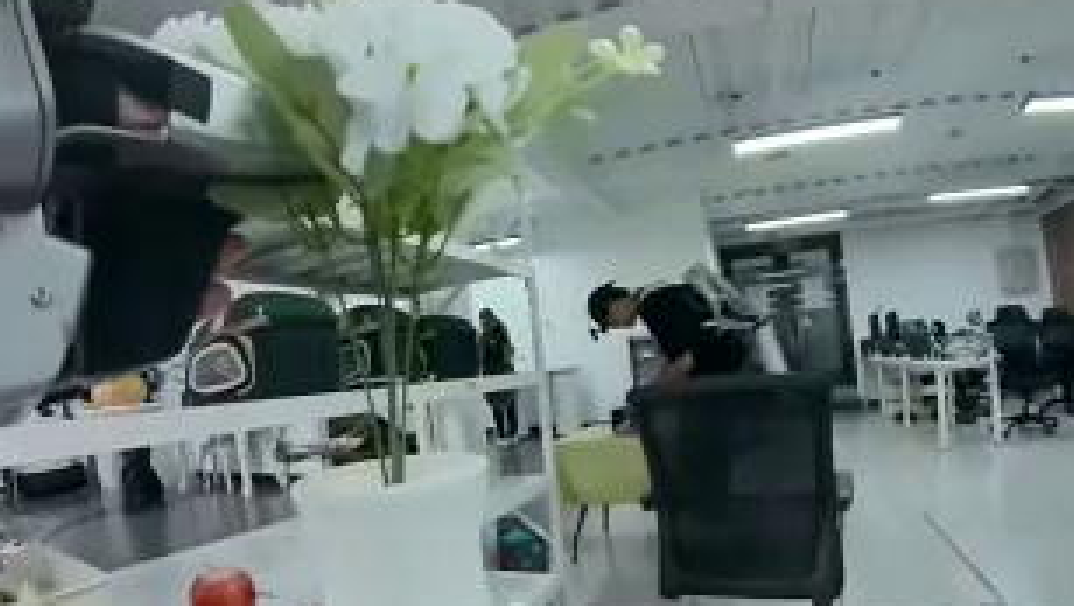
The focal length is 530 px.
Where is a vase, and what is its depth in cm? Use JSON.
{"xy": [397, 555], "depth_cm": 17.6}
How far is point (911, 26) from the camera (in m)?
2.563
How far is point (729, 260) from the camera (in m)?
5.324
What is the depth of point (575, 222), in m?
5.535
